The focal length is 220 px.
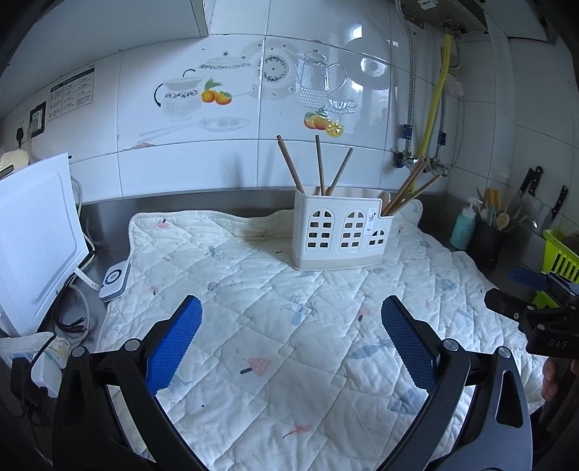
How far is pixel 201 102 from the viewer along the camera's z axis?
1.226 ft

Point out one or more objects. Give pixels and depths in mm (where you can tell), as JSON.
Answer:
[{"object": "quilted mat", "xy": [275, 326], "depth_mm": 281}, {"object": "teal bottle", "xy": [463, 226], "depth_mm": 510}, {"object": "green basket", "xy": [561, 254]}, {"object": "white board", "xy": [33, 232]}, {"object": "white utensil holder", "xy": [342, 232], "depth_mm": 384}]

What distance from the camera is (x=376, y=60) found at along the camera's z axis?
409 mm

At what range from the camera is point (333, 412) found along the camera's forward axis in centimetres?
17.3

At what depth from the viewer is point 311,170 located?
50.7cm

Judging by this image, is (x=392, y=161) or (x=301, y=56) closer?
(x=301, y=56)

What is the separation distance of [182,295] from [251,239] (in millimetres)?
212

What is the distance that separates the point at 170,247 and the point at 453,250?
745mm

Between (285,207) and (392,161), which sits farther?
(392,161)

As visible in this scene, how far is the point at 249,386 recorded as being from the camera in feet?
0.64

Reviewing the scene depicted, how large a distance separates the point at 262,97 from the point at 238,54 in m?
0.12

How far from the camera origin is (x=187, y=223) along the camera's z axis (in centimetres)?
44.1

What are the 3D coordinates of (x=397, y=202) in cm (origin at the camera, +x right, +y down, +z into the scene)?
(20.1, -6.0, 38.7)

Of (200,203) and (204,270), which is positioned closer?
(204,270)

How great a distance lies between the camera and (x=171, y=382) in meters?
0.18

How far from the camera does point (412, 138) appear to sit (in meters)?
0.53

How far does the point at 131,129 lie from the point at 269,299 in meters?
0.45

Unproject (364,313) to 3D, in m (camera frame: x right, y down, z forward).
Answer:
(0.110, 0.120, 0.311)
